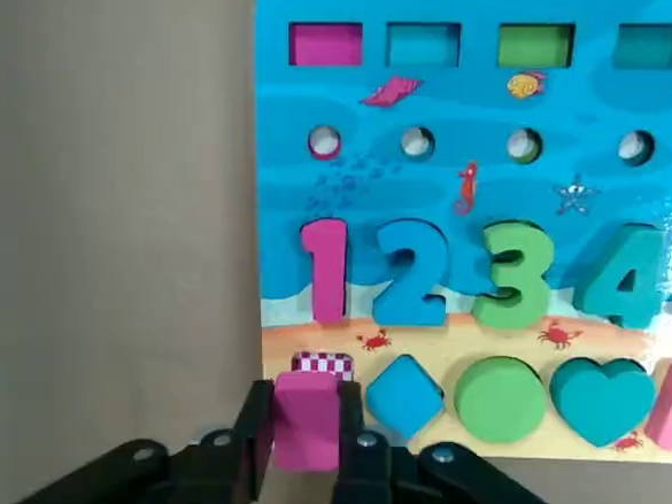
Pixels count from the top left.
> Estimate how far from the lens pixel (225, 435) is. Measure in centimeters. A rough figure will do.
I'd say 11 centimeters.
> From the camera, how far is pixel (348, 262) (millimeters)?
166 millimeters.
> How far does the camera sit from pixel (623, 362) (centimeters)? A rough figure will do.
I'd say 17 centimeters.
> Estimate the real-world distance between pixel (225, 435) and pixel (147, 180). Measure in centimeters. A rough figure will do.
~10 centimeters
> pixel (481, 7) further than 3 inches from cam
yes
